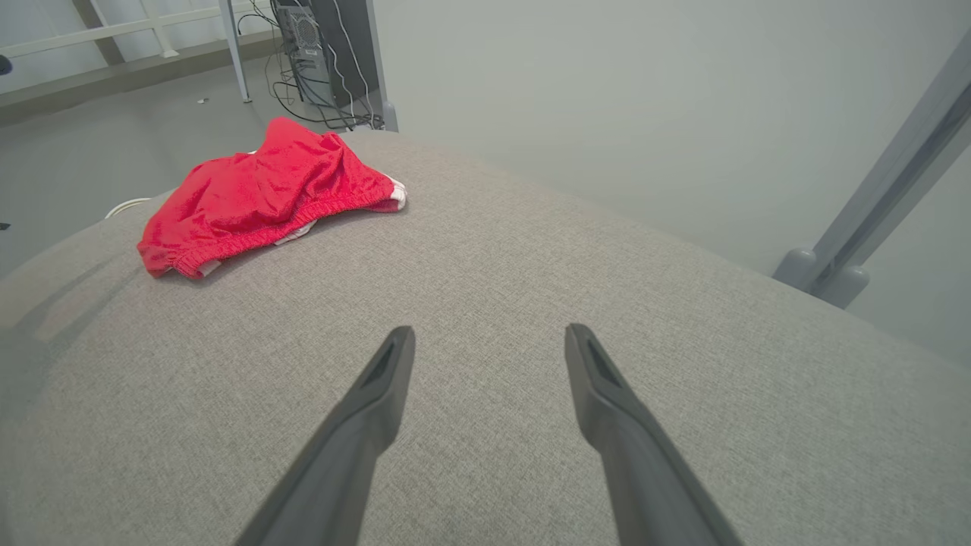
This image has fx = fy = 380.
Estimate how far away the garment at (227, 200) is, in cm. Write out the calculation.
True size ≈ 19.3 cm
Opposite edges: (144, 229), (358, 157)
Size in pixels = √((358 − 144)² + (229 − 157)²) = 226 px
Distance = focal length × true size / size in pixels = 380 × 19.3 / 226 = 32.5 cm
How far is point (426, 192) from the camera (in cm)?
40.0
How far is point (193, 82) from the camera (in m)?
2.103
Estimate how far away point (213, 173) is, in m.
0.388
